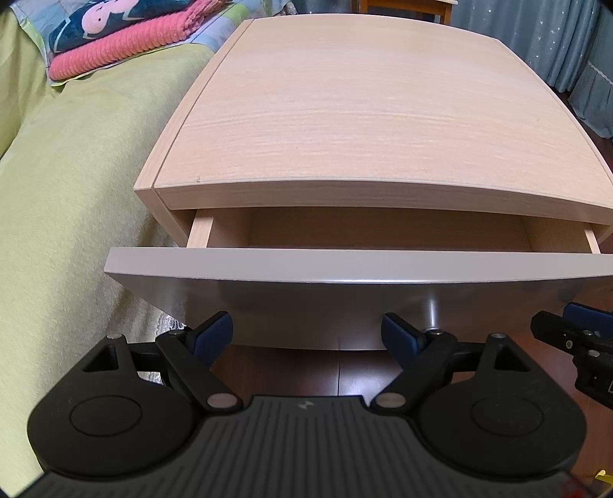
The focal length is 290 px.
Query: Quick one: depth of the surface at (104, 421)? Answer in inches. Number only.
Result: 1.8
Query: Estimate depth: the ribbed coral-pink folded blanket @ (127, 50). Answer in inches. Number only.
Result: 17.4
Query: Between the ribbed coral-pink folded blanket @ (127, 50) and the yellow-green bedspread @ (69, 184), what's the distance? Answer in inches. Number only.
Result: 17.0
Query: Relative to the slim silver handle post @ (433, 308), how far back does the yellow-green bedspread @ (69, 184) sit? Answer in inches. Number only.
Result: 5.7
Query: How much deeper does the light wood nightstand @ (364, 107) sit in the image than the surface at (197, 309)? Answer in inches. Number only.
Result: 1.4
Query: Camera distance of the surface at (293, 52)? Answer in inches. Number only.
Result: 9.6
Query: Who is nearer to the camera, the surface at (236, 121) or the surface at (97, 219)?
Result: surface at (236, 121)
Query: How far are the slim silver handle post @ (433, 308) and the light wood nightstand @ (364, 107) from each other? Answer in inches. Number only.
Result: 5.7
